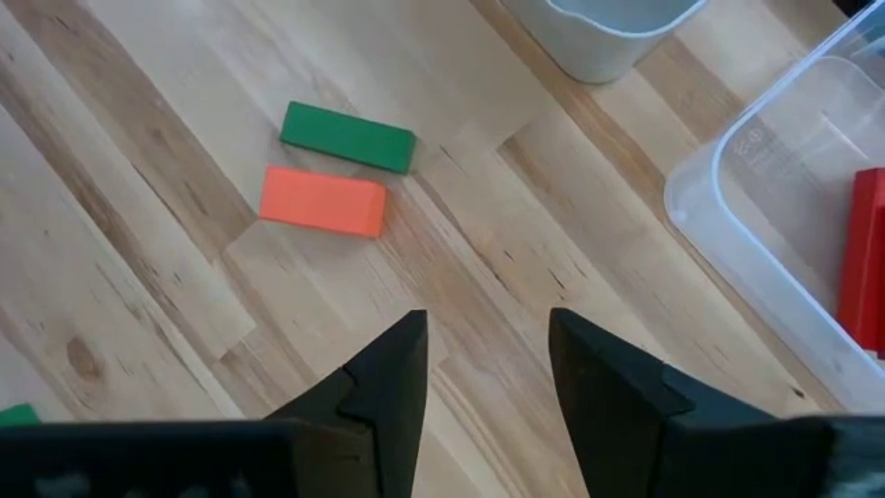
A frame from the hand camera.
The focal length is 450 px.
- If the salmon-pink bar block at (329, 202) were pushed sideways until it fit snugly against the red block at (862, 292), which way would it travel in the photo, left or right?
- right
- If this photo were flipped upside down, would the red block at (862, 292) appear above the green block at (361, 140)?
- yes
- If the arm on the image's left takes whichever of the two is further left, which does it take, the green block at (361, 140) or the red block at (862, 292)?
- the green block
